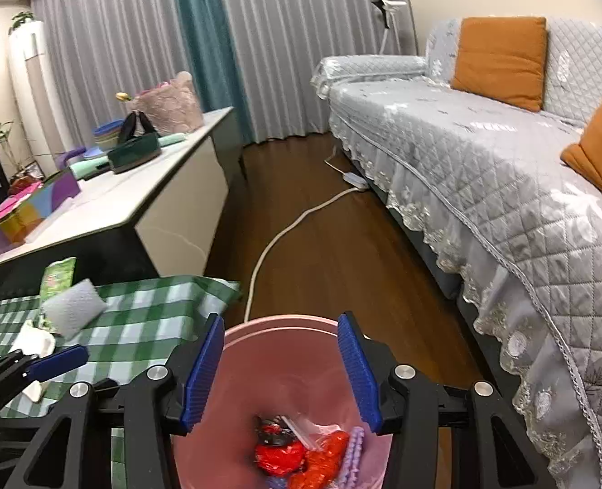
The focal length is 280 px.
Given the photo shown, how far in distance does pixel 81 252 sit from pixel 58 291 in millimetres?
77

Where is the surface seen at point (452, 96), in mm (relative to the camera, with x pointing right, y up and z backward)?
(563, 540, -801)

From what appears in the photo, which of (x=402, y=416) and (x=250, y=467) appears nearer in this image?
(x=402, y=416)

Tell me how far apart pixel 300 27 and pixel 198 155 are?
168.2 centimetres

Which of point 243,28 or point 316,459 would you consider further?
point 243,28

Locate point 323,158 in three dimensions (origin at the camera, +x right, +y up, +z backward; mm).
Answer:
(136, 512, -1599)

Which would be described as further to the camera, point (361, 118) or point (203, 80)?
point (203, 80)

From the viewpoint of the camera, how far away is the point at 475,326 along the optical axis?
386 mm

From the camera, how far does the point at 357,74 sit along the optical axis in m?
1.359

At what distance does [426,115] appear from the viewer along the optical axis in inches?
21.36

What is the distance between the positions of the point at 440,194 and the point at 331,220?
54.0cm

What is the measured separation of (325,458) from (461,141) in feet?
1.860

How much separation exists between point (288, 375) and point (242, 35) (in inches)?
84.43

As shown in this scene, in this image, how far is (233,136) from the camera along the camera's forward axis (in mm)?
1210

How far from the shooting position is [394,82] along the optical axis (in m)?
1.283

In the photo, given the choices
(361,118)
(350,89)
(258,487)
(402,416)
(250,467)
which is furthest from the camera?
(350,89)

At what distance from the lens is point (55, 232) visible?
0.343 metres

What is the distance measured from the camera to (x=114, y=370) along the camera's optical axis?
237 millimetres

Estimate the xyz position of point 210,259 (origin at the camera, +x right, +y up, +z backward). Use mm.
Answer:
(-310, -51, -918)

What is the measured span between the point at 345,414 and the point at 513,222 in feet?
1.218

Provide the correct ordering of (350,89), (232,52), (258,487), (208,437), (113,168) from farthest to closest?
(232,52) → (350,89) → (113,168) → (258,487) → (208,437)

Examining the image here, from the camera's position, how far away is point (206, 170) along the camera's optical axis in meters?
0.715

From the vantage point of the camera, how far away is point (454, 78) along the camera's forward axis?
3.172ft
